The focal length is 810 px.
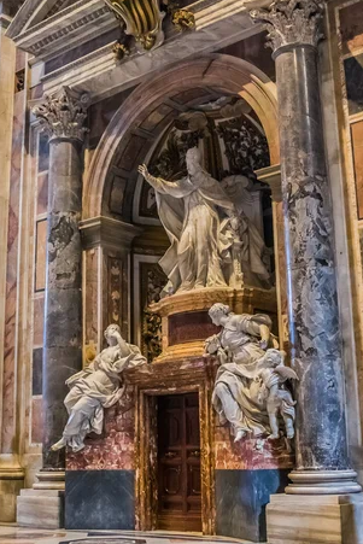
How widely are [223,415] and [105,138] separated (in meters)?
4.63

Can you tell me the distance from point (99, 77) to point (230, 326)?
4257mm

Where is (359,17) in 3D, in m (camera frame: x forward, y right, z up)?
(9.09, 2.03, 2.90)

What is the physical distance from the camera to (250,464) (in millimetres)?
8349

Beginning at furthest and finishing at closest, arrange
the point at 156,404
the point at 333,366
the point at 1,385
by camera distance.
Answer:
the point at 1,385 > the point at 156,404 > the point at 333,366

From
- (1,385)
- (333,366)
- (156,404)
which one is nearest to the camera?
(333,366)

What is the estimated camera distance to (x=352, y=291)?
340 inches

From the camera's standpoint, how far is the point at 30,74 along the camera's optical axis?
12.7 meters

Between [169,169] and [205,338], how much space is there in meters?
3.21

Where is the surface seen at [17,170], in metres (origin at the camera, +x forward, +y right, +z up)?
(12.43, -2.53, 1.56)

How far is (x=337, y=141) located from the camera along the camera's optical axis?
29.5 feet

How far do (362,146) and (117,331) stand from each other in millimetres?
3753

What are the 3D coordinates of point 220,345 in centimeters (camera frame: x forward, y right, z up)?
(898, 43, -81)

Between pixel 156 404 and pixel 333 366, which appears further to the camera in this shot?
pixel 156 404

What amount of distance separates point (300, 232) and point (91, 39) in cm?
458

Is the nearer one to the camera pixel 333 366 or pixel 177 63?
pixel 333 366

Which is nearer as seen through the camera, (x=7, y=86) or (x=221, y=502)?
(x=221, y=502)

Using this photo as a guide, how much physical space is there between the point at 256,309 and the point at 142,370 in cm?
158

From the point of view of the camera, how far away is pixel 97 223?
11063mm

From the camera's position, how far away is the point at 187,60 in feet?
34.7

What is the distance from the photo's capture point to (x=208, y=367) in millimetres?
9111

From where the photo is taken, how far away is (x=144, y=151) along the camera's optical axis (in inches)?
458

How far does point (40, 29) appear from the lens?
37.1 ft
